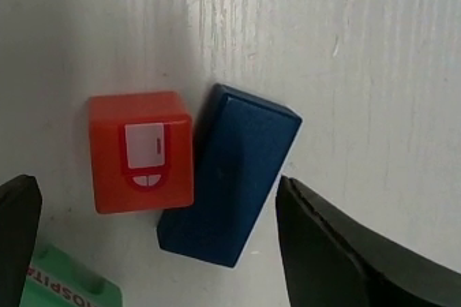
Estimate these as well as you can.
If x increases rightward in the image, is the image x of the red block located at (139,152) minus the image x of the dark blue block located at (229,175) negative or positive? Negative
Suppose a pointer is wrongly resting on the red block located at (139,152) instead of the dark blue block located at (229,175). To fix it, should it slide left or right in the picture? Right
